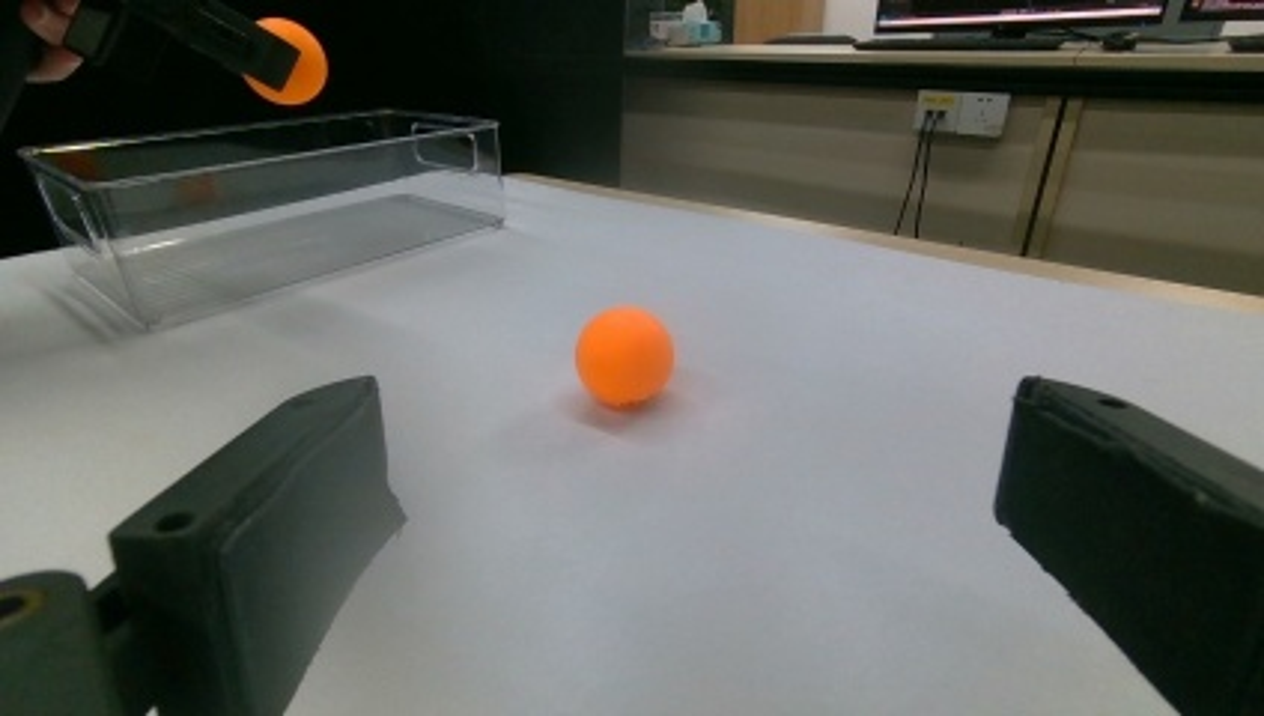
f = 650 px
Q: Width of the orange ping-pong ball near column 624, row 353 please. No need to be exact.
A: The orange ping-pong ball near column 624, row 353 is approximately 4 cm in width.
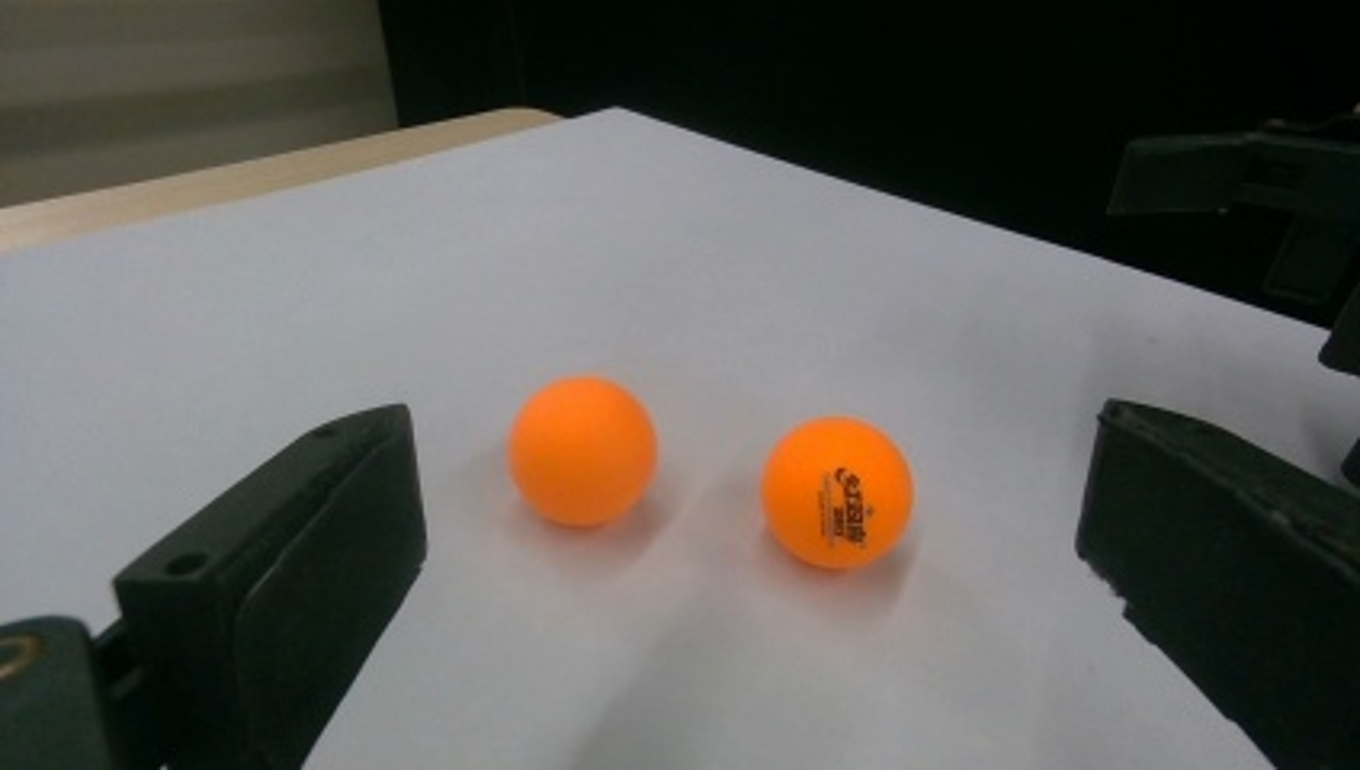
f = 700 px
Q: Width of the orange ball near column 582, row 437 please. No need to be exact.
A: The orange ball near column 582, row 437 is approximately 4 cm in width.
